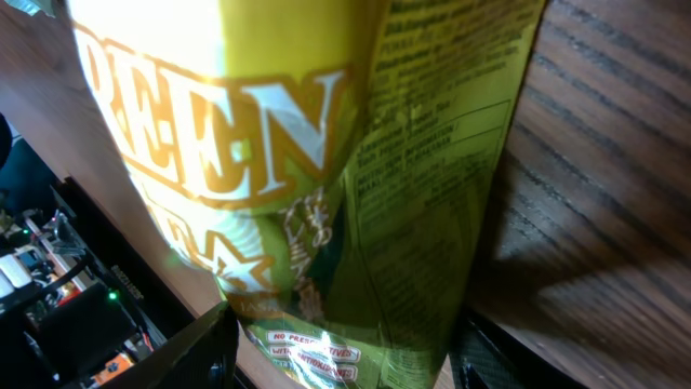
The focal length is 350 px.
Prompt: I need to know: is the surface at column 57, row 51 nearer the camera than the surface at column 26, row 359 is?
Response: yes

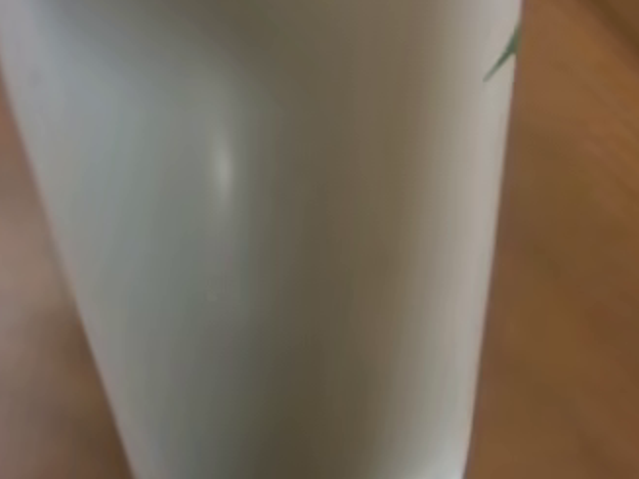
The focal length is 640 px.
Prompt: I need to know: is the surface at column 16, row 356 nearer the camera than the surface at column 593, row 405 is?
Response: yes

